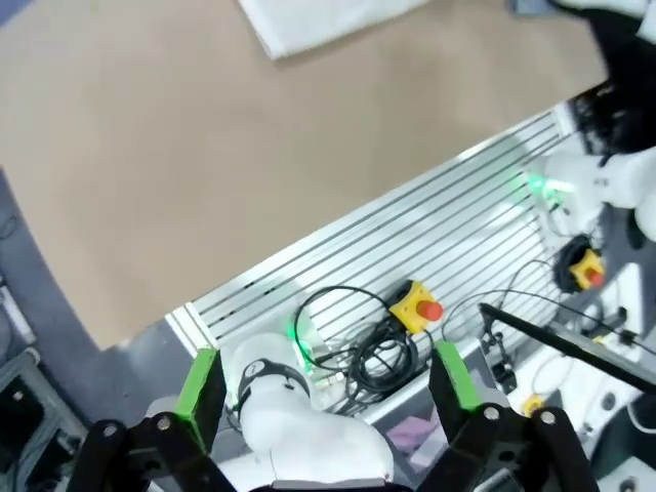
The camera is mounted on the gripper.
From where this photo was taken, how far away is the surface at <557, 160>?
73.9 cm
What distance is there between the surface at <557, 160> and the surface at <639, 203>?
23.7 cm
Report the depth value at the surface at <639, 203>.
55.4 cm
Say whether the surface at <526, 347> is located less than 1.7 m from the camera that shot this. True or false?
true
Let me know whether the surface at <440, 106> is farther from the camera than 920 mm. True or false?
false
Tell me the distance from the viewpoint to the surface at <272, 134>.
51.7 cm
